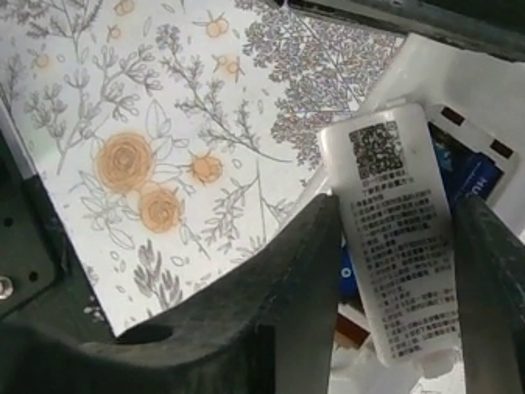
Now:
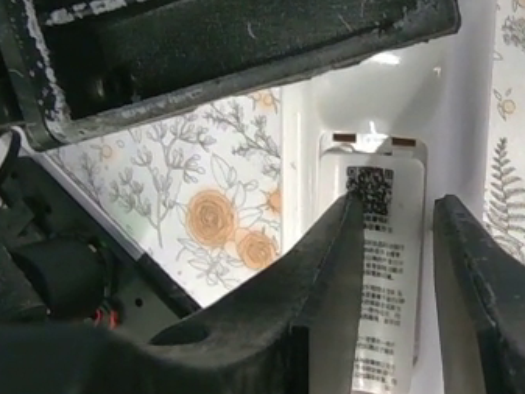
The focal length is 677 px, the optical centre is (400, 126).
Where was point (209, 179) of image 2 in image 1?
[139, 123]
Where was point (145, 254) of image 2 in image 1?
[37, 176]
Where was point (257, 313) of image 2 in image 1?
on the gripper
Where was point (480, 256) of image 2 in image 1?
on the gripper
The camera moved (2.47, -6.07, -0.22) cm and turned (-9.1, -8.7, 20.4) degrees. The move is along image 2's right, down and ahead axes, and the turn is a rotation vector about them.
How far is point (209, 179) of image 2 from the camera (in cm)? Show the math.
Same point in image 1: (139, 123)
Lens distortion: small
Without the rotation = (139, 123) rotated by (9.1, 8.7, -20.4) degrees = (245, 89)
Disparity in y = 89 - 179 = -90 px
Pixels from centre = 89 - 126 = -37 px
Depth = (focal length * move down - pixels from centre * move ahead) / disparity = (677 * (-6.07) - (-37) * (-0.22)) / (-90) = (-4109.39 - 8.14) / (-90) = -4117.53 / (-90) = 45.8 cm
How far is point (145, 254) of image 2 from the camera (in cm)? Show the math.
Same point in image 1: (37, 176)
Lens distortion: small
Without the rotation = (37, 176) rotated by (9.1, 8.7, -20.4) degrees = (180, 168)
Disparity in y = 168 - 254 = -86 px
Pixels from centre = 168 - 126 = 42 px
Depth = (focal length * move down - pixels from centre * move ahead) / disparity = (677 * (-6.07) - 42 * (-0.22)) / (-86) = (-4109.39 - (-9.24)) / (-86) = -4100.15 / (-86) = 47.7 cm
